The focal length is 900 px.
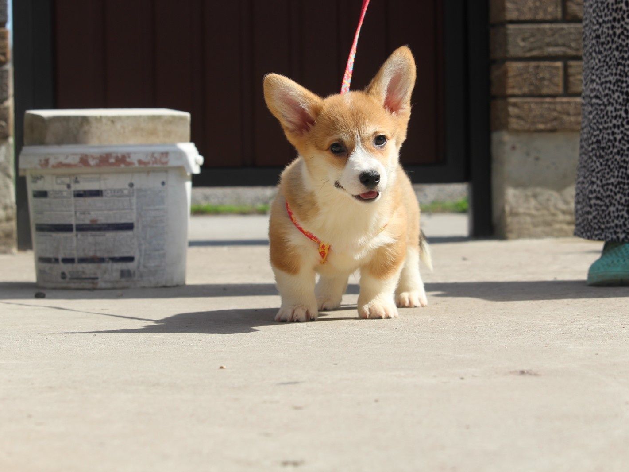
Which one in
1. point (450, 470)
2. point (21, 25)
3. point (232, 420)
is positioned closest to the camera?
point (450, 470)

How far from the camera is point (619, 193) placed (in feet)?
12.2

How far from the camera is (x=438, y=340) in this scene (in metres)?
2.54

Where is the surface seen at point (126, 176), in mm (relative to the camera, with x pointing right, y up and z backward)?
(-837, 265, -4008)

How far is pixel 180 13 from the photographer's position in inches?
250

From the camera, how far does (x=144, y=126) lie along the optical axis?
4.09 meters

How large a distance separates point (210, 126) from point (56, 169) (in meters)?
2.50

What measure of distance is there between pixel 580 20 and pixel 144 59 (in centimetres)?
304

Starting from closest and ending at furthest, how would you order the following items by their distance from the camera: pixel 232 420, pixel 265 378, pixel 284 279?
1. pixel 232 420
2. pixel 265 378
3. pixel 284 279

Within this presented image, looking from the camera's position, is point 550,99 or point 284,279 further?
point 550,99

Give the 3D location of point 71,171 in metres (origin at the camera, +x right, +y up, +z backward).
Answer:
(-1.08, 0.29, -4.01)

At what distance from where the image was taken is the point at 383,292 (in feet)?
9.98

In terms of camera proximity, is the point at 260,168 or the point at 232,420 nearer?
the point at 232,420

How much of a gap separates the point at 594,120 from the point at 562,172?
2.49 m

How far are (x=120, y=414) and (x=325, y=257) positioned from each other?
131cm

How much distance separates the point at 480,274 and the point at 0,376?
276 cm

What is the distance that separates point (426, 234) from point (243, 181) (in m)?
1.55

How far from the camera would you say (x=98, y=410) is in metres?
1.79

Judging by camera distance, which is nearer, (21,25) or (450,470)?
(450,470)

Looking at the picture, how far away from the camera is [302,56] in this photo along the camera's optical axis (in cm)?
643

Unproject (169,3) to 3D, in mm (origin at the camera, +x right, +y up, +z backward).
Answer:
(-1024, 1641, -6349)

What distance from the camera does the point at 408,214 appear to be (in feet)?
10.8

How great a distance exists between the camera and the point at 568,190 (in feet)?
20.5
